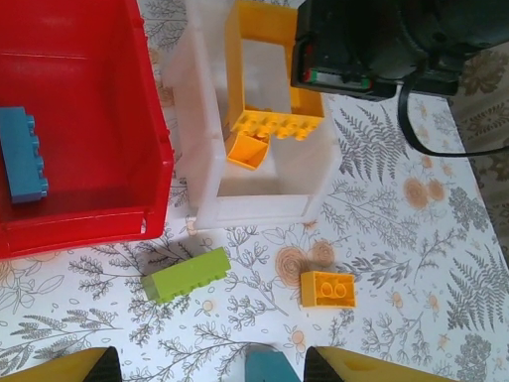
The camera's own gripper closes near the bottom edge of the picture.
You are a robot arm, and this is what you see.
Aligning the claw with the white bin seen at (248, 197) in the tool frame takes 3.1 centimetres right and 4.5 centimetres down.
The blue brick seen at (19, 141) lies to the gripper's left.
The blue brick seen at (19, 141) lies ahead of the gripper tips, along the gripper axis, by 18.9 centimetres.
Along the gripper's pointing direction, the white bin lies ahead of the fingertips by 22.0 centimetres.
